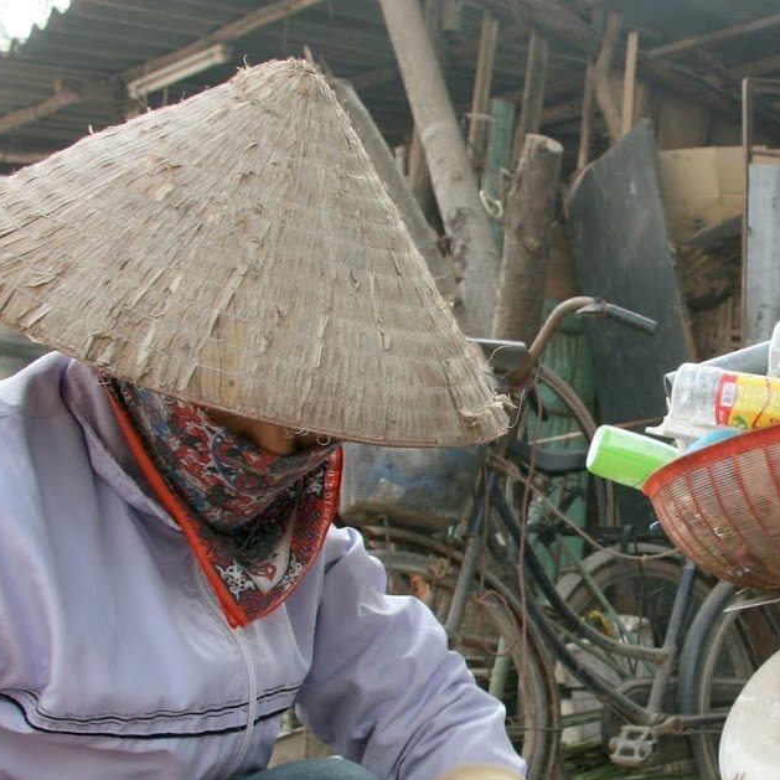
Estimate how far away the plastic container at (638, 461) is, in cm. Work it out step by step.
Opposite edges: (596, 428), (679, 456)
Real span ≈ 17.5 cm
Apparent span = √((679 − 596)² + (456 − 428)²) = 88 px
Focal length ≈ 1370 px
Distance from the camera = focal length × real span / apparent span = 1370 × 17.5 / 88 = 272.4 cm
